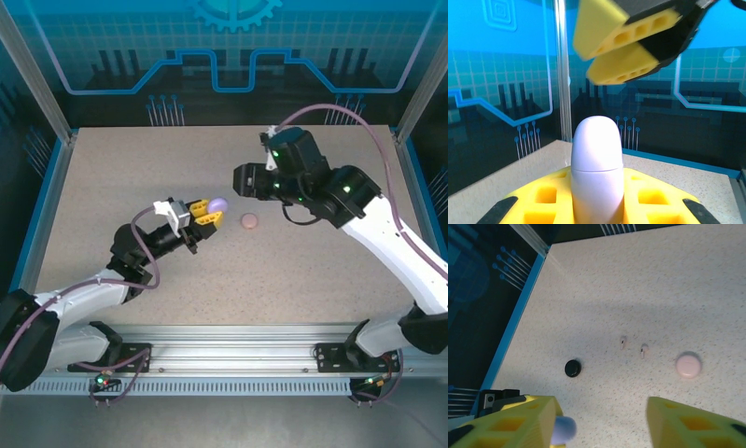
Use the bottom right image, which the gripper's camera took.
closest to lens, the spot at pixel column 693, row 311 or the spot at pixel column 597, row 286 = spot at pixel column 693, row 311
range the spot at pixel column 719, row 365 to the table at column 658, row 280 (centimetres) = 26.1
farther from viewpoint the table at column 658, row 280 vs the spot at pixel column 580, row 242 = spot at pixel column 580, row 242
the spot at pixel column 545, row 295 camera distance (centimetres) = 67.9
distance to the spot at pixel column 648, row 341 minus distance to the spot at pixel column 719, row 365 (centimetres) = 8.2
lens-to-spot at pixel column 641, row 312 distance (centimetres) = 48.2
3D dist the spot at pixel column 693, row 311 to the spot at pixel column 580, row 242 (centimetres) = 49.9
